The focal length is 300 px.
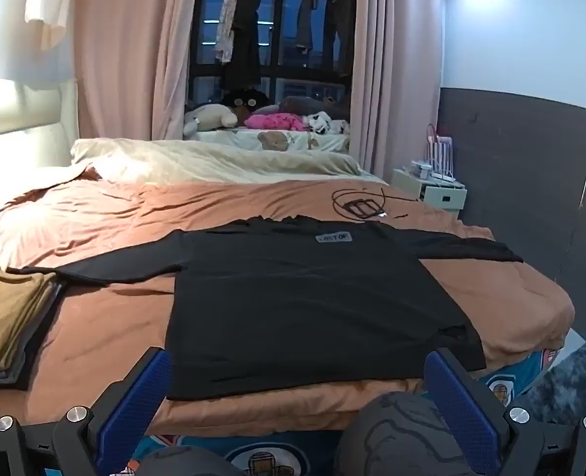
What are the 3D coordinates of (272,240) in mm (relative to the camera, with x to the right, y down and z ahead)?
(-54, 7, 798)

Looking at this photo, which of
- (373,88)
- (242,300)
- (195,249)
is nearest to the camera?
(242,300)

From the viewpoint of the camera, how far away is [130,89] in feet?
4.842

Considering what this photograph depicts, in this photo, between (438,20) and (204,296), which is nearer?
(204,296)

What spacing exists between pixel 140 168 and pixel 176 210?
417mm

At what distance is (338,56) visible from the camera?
2.283 metres

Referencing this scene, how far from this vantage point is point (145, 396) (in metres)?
0.084

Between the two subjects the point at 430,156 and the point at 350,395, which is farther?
the point at 430,156

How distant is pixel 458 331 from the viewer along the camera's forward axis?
450mm

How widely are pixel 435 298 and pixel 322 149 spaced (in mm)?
1588

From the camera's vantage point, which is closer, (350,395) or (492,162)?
(350,395)

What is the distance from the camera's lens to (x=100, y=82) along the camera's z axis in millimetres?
1406

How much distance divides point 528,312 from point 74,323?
951 millimetres

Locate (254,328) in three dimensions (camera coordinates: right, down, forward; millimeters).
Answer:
(-61, 140, 454)

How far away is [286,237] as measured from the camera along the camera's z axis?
0.816 meters

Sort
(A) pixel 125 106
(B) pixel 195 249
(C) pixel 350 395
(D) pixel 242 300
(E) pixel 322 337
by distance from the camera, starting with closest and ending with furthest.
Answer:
(C) pixel 350 395
(E) pixel 322 337
(D) pixel 242 300
(B) pixel 195 249
(A) pixel 125 106

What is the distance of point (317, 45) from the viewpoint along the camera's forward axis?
7.616 feet

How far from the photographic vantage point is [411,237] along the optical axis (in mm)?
845

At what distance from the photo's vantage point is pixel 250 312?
49.3cm

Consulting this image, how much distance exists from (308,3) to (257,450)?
2.593 meters

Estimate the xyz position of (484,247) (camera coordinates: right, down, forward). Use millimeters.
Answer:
(603, 21, 820)

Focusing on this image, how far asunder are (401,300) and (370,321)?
0.096 meters

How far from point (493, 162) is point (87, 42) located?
2672mm
